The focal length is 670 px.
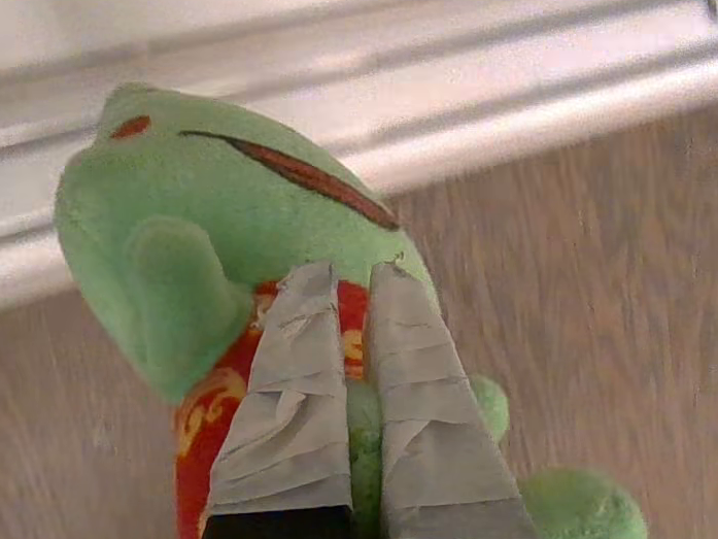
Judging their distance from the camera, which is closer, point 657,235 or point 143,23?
point 143,23

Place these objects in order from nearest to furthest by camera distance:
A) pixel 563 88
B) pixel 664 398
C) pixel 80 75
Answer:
pixel 80 75 → pixel 563 88 → pixel 664 398

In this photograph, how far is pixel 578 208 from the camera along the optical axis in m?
0.671

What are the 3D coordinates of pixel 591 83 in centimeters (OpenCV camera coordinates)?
(18.0, -14.5, 56.1)

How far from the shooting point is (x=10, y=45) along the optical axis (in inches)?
14.10

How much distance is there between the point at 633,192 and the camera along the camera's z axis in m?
0.700

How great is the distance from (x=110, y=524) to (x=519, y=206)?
0.445 meters

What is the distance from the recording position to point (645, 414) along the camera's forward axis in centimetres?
71.0

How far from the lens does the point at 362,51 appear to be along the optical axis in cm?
47.0

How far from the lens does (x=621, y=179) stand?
69.4cm

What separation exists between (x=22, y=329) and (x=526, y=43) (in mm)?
426

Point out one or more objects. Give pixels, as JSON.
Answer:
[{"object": "green frog plush", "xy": [198, 213]}]

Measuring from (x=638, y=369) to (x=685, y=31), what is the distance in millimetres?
318

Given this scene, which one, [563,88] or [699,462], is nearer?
[563,88]

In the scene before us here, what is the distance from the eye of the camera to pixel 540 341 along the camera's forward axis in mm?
659

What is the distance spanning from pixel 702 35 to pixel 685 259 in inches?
8.86

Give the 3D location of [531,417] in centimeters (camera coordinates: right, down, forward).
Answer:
(16.3, 14.4, 65.9)

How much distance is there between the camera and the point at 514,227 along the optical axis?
638mm
